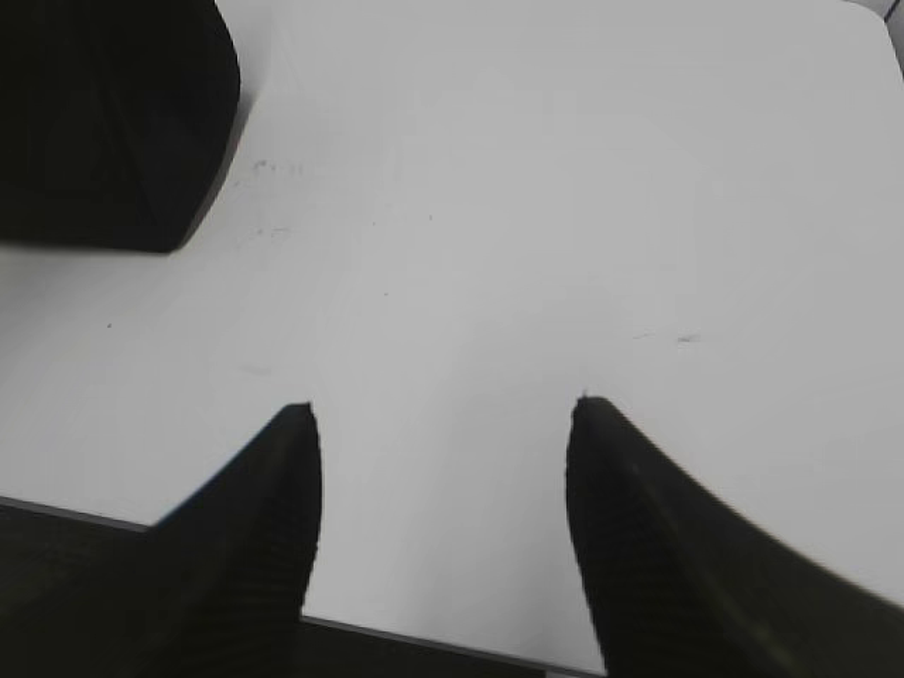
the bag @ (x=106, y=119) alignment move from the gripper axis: left 14.5 centimeters; up 2.4 centimeters
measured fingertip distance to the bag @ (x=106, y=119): 26.4 centimeters
